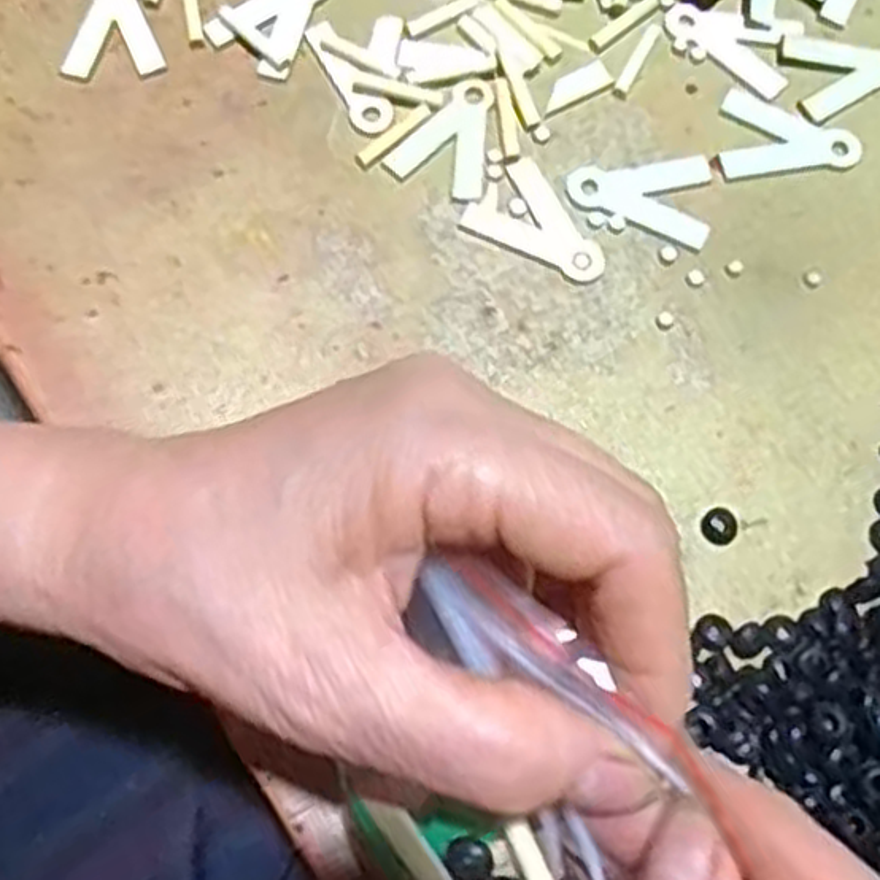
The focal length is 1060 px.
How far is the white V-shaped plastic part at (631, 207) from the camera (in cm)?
33.5
